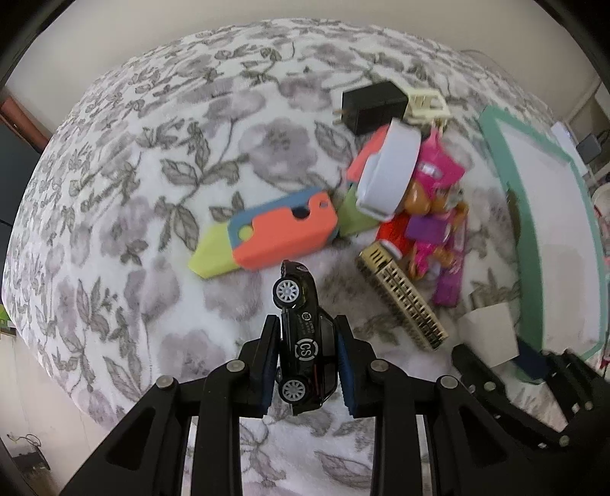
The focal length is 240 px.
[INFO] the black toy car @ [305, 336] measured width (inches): 1.0
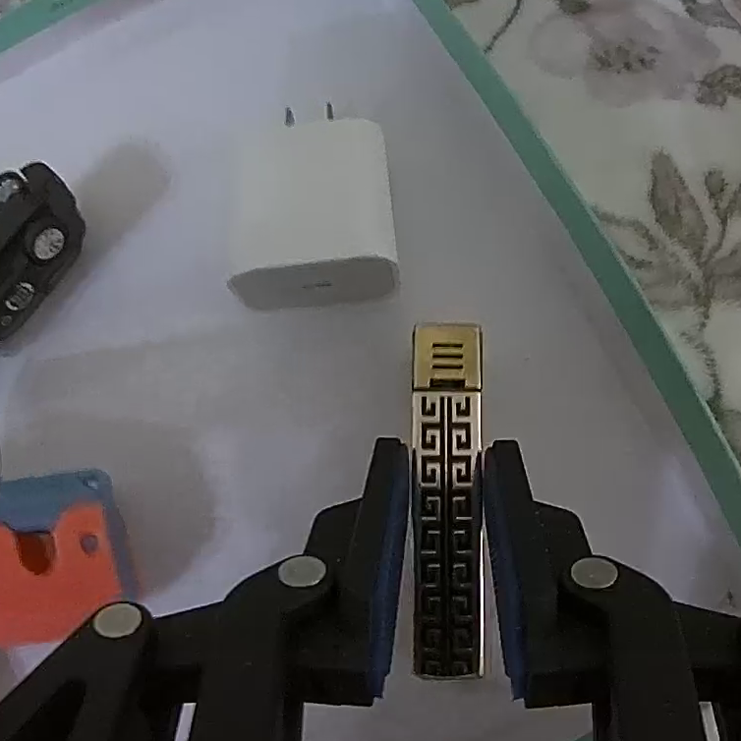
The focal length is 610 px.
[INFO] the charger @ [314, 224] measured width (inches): 1.6
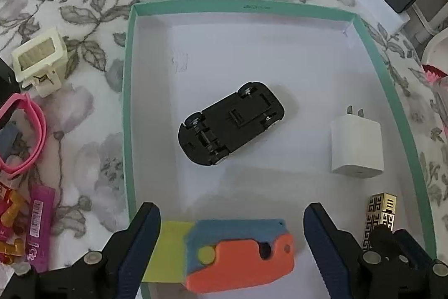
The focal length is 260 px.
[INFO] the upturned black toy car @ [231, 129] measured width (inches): 1.4
